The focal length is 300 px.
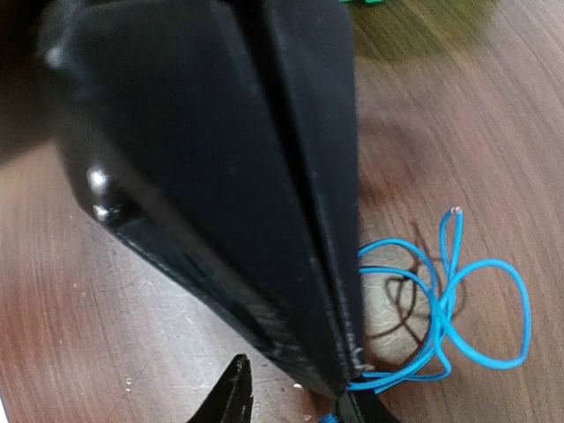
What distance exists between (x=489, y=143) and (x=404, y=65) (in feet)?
0.195

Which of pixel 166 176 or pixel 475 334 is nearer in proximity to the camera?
pixel 166 176

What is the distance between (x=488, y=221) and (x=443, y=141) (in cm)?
4.2

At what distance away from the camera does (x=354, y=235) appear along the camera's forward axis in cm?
5.0

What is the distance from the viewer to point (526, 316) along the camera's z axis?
9.8 centimetres

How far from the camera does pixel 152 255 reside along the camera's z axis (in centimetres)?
6.3

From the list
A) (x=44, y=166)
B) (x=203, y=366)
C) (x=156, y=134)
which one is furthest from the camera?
(x=44, y=166)

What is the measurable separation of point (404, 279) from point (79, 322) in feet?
0.577

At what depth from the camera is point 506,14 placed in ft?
0.438

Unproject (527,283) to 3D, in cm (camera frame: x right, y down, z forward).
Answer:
(10.9, 3.3, 10.2)

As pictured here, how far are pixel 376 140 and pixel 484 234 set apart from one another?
0.214 ft

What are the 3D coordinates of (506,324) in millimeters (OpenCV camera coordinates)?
(97, 51, 100)

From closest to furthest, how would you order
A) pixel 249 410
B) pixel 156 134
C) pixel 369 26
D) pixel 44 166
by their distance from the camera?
pixel 156 134
pixel 249 410
pixel 369 26
pixel 44 166

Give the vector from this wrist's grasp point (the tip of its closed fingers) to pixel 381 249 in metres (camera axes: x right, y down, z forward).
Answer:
(0.038, -0.038, 0.027)

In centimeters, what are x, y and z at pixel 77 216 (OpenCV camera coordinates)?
(-13.1, 0.4, 15.5)

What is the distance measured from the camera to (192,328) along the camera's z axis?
0.126m

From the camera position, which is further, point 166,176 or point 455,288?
point 455,288

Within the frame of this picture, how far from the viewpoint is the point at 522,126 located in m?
0.117

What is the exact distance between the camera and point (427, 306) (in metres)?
0.110

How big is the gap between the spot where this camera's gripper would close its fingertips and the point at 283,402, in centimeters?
3.4

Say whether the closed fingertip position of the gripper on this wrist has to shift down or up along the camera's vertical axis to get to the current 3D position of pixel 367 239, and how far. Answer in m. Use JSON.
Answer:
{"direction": "up", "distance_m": 0.042}

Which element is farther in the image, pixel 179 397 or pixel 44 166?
pixel 44 166

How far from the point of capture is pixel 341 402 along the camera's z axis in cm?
7.9

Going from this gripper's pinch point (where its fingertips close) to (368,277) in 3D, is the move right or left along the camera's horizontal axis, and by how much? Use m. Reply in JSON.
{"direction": "right", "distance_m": 0.032}

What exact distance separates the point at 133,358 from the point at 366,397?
122 mm

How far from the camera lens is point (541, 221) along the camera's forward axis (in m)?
0.106

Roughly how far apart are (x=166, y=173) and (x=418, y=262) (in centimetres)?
11.3
